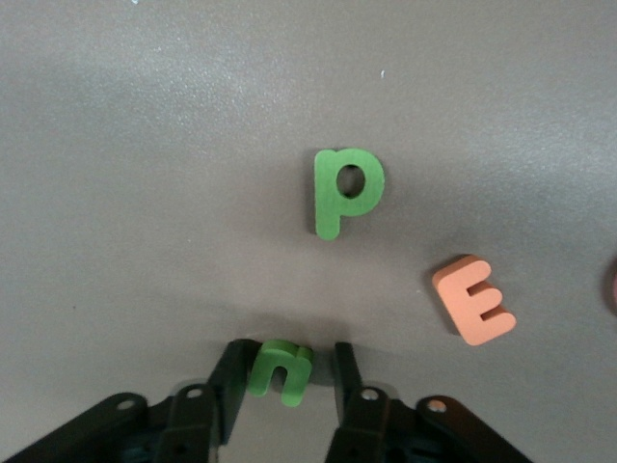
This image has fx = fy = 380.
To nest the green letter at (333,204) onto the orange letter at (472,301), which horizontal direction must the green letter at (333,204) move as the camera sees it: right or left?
right
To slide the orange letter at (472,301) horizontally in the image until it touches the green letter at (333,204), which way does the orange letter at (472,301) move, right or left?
left
